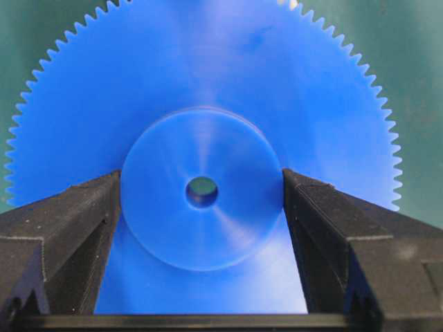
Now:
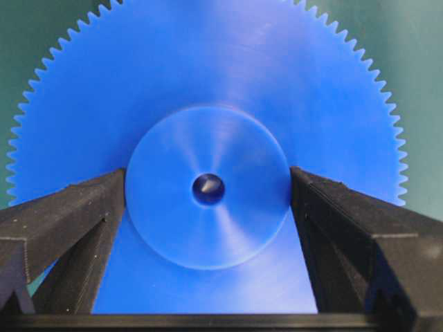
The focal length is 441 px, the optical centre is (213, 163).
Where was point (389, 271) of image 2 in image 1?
on the gripper
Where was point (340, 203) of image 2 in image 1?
on the gripper
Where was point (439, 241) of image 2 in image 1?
on the gripper
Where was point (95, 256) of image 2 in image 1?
moved
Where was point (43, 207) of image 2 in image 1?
on the gripper
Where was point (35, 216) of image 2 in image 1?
on the gripper
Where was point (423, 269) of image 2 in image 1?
on the gripper
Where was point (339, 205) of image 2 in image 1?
on the gripper
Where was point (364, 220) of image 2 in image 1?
on the gripper
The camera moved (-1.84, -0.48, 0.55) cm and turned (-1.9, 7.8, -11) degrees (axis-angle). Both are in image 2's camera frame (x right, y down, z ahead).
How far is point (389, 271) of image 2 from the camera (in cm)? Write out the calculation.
Match in image 1: it moves with the camera, so can't triangulate
Depth: about 8.8 cm
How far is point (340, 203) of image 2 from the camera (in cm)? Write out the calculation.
Match in image 1: it moves with the camera, so can't triangulate
Depth: about 11.9 cm
